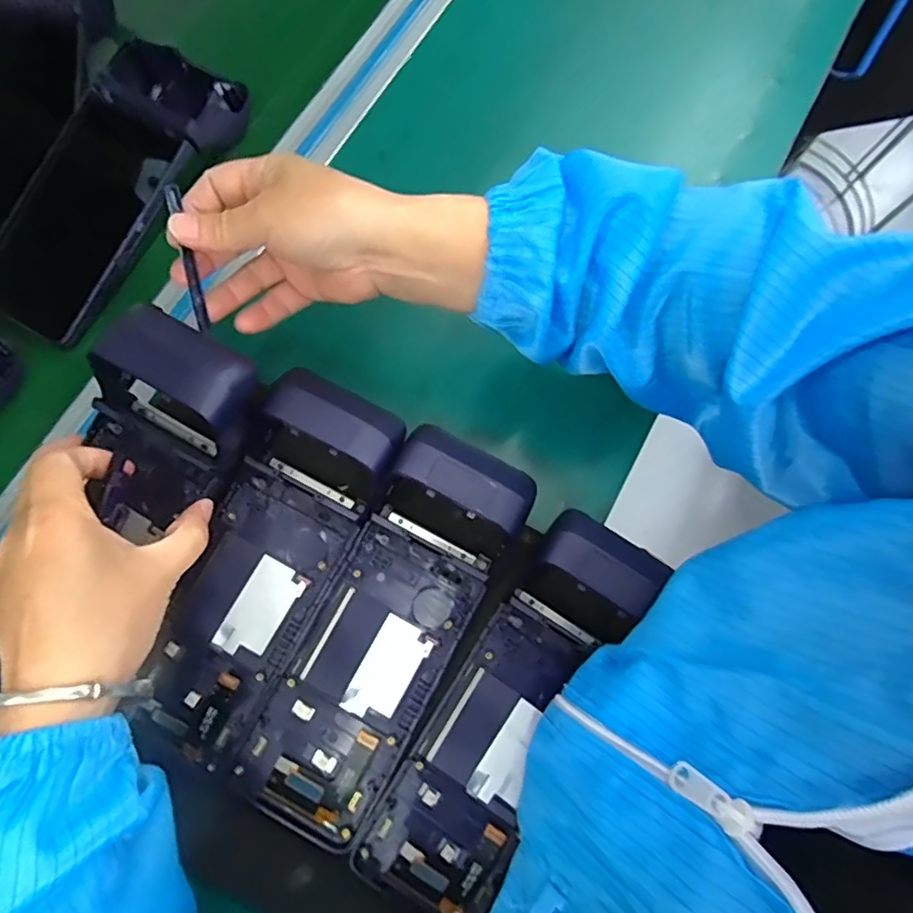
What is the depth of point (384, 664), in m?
0.300
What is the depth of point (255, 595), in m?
0.309
